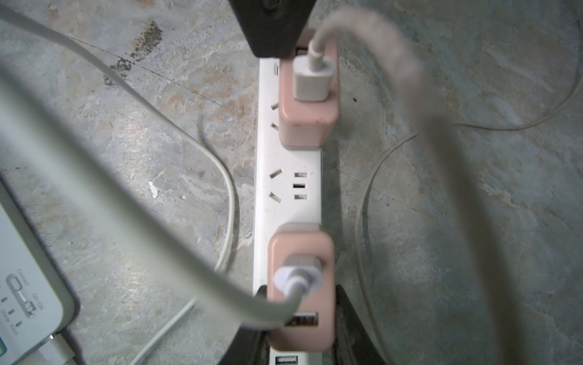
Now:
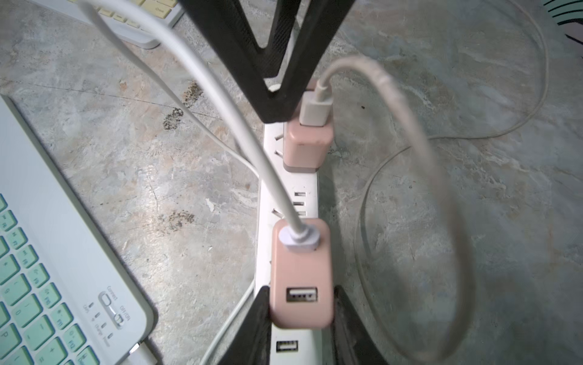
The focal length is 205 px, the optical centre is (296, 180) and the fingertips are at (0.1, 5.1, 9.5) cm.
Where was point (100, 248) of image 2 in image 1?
[12, 222]
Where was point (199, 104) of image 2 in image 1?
[153, 59]
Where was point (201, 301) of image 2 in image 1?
[131, 297]
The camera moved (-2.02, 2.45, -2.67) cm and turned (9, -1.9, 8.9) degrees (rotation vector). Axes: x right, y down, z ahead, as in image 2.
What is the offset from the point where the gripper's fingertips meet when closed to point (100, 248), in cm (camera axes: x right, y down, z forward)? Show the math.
Match in image 1: (12, 222)
Lens distortion: small
With the camera's turn undone = (12, 222) rotated by (-9, 1.9, -8.9) degrees = (27, 299)
Disparity in x = 27 - 100 = -73 px
Pixels from centre = 27 - 296 = -269 px
Depth = (focal length * move right - pixels from centre * move ahead) / disparity = (205 * (-2.02) - (-269) * (-2.67)) / (-73) = (-414.1 - 718.23) / (-73) = -1132.33 / (-73) = 15.5 cm
Right of the camera: about -14.9 cm
Down from the camera: about 4.8 cm
From the fingertips = (right, down, depth) - fingertips = (-14.9, 4.8, 15.5) - (0.1, 5.1, 9.5) = (-15.0, -0.3, 6.0) cm
Between the fingers? no
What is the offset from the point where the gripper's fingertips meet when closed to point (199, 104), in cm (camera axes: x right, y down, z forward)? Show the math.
Match in image 1: (153, 59)
Lens distortion: small
With the camera's turn undone = (153, 59) rotated by (-9, 1.9, -8.9) degrees = (159, 121)
Disparity in x = 159 - 199 = -40 px
Pixels from centre = 159 - 296 = -137 px
Depth = (focal length * move right - pixels from centre * move ahead) / disparity = (205 * (-2.02) - (-137) * (-2.67)) / (-40) = (-414.1 - 365.79) / (-40) = -779.89 / (-40) = 19.5 cm
Right of the camera: about -9.2 cm
Down from the camera: about -6.7 cm
From the fingertips = (right, down, depth) - fingertips = (-9.2, -6.7, 19.5) - (0.1, 5.1, 9.5) = (-9.3, -11.8, 10.0) cm
Between the fingers? no
